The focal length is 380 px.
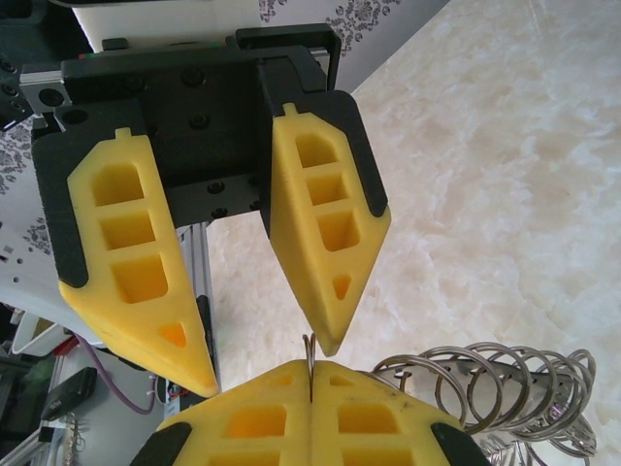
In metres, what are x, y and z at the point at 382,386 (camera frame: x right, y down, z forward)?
(0.014, 0.030, 0.076)

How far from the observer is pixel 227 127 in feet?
0.42

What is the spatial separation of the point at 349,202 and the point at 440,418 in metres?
0.06

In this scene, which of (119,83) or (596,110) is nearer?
(119,83)

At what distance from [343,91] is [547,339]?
296mm

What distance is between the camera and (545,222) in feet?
1.16

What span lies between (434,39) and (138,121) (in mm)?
603

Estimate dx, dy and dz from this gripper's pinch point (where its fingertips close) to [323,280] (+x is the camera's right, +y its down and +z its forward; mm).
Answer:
(3, -25, 2)

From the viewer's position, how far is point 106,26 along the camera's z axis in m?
0.12

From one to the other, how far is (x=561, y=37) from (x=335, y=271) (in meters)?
0.50

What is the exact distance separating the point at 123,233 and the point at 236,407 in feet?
0.17

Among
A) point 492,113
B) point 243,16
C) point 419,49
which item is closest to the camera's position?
point 243,16

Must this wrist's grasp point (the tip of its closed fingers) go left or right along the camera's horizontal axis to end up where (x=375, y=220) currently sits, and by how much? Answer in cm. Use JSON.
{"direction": "right", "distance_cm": 1.7}

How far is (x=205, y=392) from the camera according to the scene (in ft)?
0.29

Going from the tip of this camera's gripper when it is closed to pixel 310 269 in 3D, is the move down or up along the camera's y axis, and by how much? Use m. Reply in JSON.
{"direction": "up", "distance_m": 0.027}

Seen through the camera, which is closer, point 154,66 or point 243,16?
point 154,66

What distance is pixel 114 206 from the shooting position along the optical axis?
0.295 ft

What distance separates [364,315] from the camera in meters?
0.44

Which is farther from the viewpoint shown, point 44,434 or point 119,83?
point 44,434

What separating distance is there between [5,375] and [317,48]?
375.6cm

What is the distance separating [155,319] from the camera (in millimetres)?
85

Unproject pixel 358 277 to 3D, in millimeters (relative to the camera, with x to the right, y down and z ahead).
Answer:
(12, 10, 98)

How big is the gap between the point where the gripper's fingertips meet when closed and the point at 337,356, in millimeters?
357

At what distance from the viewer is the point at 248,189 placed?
15.1 cm

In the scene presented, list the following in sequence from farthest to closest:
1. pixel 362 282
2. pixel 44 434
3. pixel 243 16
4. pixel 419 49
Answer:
pixel 44 434 → pixel 419 49 → pixel 243 16 → pixel 362 282

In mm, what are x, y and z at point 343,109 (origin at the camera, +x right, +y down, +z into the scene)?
(10, -38, 113)

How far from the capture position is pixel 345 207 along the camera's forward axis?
0.339 feet
